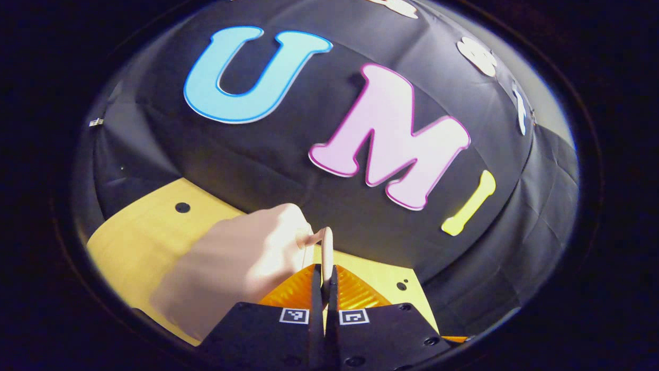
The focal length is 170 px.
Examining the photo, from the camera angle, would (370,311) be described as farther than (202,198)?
No

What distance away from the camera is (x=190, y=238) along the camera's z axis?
35.6 cm

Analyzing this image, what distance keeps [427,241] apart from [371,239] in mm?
225

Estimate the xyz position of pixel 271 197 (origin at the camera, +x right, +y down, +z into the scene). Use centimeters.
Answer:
(-14.7, 3.5, 41.4)

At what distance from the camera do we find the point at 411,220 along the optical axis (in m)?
0.447

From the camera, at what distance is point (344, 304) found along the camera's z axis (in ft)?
0.245

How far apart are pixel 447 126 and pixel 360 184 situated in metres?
0.294

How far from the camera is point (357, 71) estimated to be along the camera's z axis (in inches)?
10.87

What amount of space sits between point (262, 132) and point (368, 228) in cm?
40.0

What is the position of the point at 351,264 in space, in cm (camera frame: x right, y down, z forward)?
(8.5, 34.5, 58.2)

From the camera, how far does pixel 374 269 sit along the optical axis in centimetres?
61.0

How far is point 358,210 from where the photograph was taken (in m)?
0.429

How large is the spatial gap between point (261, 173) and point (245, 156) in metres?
0.061

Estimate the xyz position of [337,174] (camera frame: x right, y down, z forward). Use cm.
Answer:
(1.8, -2.7, 37.5)

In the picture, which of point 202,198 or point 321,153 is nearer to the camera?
point 321,153

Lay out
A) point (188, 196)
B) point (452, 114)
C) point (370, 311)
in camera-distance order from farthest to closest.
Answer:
1. point (188, 196)
2. point (452, 114)
3. point (370, 311)

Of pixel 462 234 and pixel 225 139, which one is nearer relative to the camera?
pixel 225 139

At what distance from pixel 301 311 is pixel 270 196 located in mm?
377

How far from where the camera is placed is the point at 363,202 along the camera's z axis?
41.6 cm

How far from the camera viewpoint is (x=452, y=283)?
1.724 feet

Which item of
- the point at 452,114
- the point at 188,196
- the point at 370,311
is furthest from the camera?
the point at 188,196

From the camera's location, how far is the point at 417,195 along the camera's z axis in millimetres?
406

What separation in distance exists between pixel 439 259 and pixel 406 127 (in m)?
0.658
